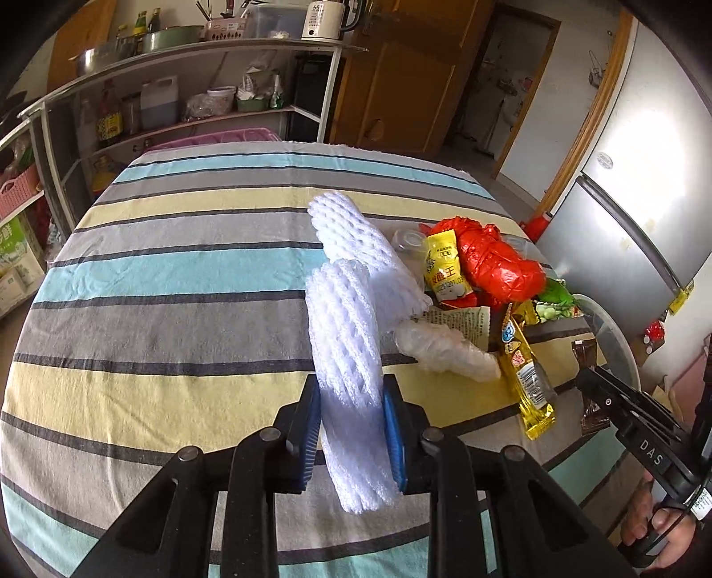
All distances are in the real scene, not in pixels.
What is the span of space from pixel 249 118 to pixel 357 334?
1259 millimetres

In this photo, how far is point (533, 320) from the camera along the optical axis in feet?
0.650

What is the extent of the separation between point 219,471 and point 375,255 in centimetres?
13.3

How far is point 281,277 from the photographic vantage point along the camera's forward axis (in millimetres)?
187

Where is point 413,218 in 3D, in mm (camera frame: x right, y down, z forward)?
(64, -99, 276)

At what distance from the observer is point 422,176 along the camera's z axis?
0.365 m

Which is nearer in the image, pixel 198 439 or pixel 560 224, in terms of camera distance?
pixel 198 439

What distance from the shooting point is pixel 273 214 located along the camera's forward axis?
9.10 inches

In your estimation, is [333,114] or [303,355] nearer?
[303,355]

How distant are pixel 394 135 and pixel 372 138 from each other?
144 millimetres

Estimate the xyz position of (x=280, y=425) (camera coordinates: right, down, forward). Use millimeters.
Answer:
(-24, 37, 82)

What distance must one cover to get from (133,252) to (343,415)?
0.214 meters

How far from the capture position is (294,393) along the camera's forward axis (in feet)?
0.458

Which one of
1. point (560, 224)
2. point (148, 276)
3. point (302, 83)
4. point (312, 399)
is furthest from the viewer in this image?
point (302, 83)

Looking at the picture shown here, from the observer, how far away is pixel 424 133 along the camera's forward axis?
1.288 m

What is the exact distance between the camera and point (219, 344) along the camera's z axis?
0.146 m

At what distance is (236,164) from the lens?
28.5cm

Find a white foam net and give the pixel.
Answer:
[347,356]
